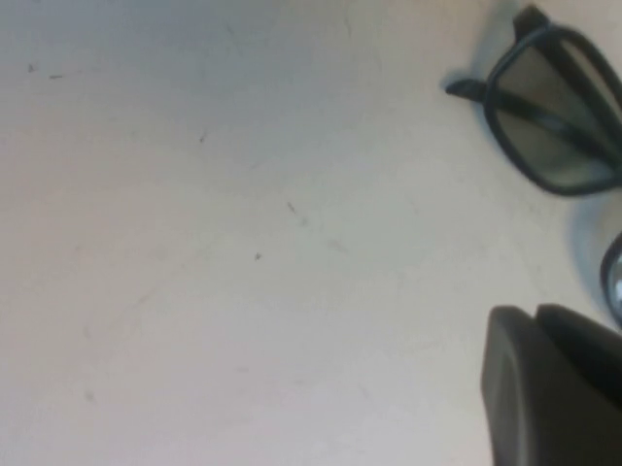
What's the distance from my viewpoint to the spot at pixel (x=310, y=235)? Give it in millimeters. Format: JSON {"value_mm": 249}
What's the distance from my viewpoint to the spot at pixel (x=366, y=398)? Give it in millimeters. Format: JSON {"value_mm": 248}
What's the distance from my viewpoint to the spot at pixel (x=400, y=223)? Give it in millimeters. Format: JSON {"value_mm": 246}
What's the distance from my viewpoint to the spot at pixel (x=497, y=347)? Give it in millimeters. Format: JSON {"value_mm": 112}
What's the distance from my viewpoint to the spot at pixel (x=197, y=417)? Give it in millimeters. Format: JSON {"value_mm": 253}
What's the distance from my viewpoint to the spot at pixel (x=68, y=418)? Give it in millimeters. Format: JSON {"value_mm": 256}
